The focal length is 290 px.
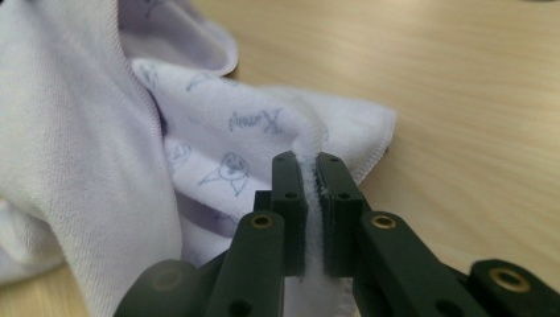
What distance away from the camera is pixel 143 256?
158 mm

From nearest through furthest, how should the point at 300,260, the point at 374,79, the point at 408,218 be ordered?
1. the point at 300,260
2. the point at 408,218
3. the point at 374,79

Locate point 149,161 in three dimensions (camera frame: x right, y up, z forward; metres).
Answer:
(-0.084, -0.002, 0.186)

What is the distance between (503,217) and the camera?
0.510ft

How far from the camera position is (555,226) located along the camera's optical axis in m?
0.148

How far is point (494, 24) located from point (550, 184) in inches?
6.60

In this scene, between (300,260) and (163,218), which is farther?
(163,218)

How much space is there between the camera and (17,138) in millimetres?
161

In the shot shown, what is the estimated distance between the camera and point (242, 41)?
0.330 meters

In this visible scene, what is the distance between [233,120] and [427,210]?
0.416 feet

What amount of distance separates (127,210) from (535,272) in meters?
0.215

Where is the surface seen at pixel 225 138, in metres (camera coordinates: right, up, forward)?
(-0.034, 0.013, 0.180)

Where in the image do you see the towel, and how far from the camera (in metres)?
(218,126), 0.180 metres

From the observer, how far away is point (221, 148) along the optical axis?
0.185m

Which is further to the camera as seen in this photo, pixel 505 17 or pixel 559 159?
pixel 505 17

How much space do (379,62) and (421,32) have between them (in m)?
0.058

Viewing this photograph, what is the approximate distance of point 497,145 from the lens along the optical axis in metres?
0.182

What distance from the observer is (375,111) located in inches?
8.01
